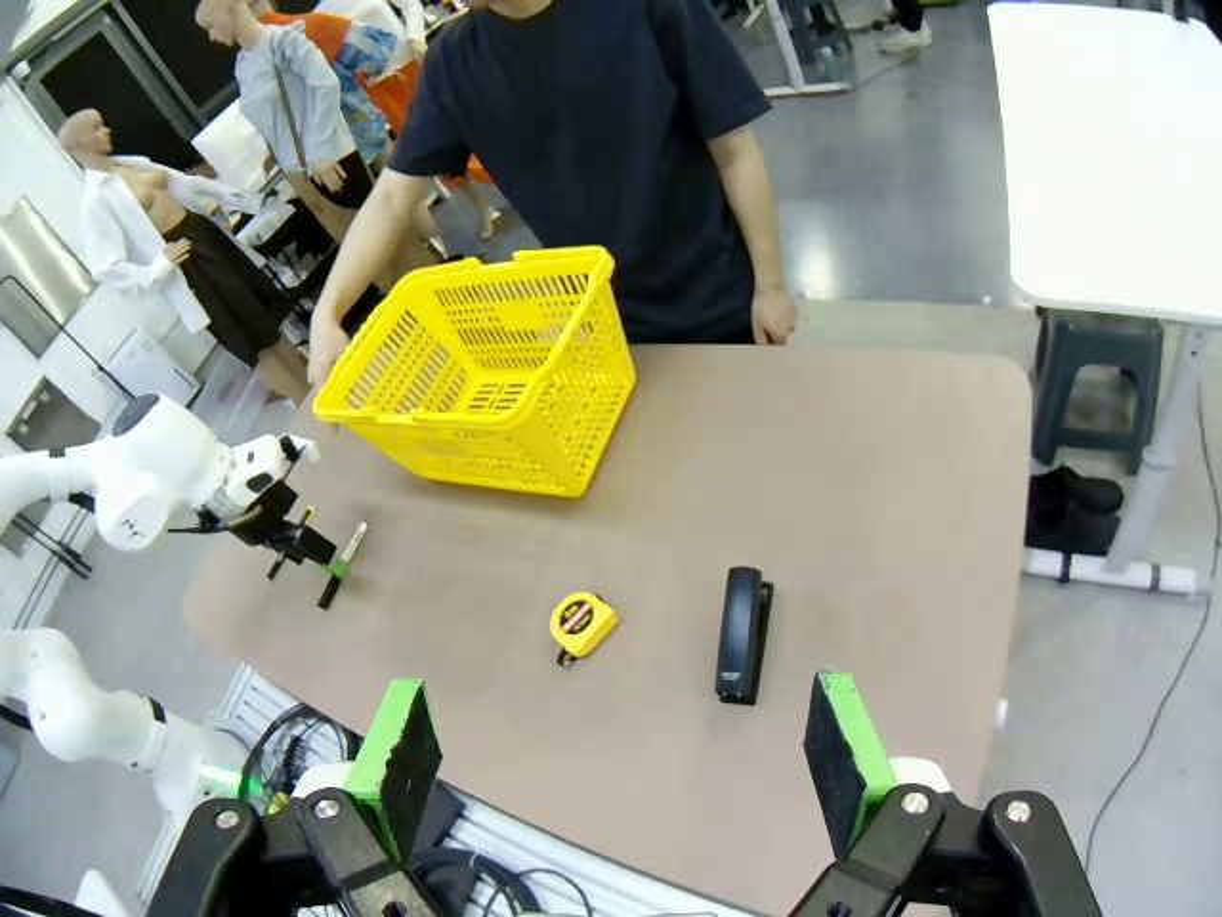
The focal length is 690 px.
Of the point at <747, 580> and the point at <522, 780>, the point at <747, 580> is higher.
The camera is 585 millimeters above the tabletop.
